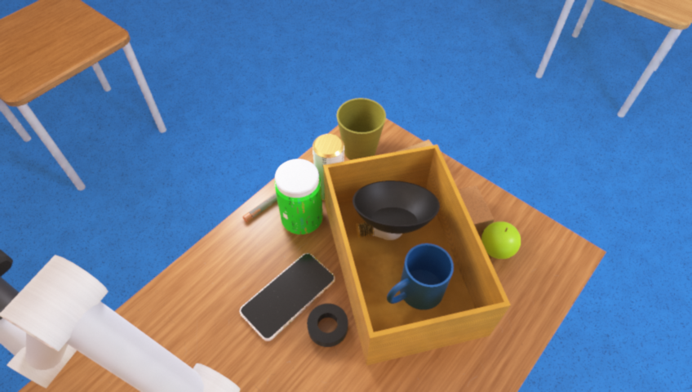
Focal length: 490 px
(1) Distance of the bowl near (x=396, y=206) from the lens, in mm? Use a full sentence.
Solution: From the viewpoint of this photo, the bowl near (x=396, y=206) is 851 mm away.
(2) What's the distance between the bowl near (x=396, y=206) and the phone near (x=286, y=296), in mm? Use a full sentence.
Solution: Going straight from the bowl near (x=396, y=206) to the phone near (x=286, y=296) covers 239 mm.
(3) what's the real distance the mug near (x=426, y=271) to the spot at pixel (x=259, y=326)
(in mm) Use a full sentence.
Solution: distance from the mug near (x=426, y=271) to the spot at pixel (x=259, y=326) is roughly 287 mm
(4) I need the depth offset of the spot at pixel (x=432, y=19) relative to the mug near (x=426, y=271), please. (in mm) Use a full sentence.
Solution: The offset in depth of the spot at pixel (x=432, y=19) relative to the mug near (x=426, y=271) is 1638 mm.
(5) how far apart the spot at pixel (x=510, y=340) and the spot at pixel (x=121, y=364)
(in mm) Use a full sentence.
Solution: The spot at pixel (x=510, y=340) and the spot at pixel (x=121, y=364) sit about 565 mm from each other.
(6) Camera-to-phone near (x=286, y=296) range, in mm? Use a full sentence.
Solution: The depth of the phone near (x=286, y=296) is 803 mm.
